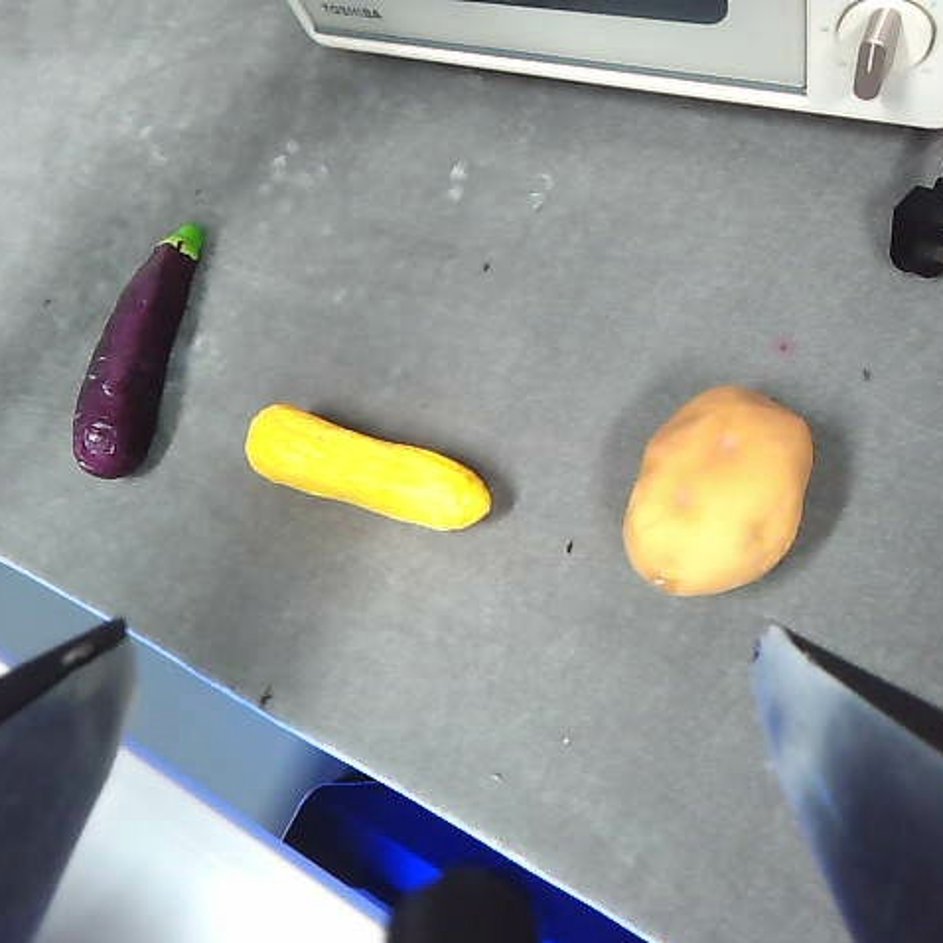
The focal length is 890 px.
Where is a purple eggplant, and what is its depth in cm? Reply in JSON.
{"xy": [139, 356], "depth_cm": 49.3}
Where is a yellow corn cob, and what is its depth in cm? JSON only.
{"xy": [367, 468], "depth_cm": 41.2}
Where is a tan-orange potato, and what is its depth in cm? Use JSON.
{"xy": [719, 492], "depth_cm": 32.9}
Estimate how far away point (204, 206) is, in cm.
55.5
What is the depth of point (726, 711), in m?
0.36
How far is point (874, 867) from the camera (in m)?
0.10
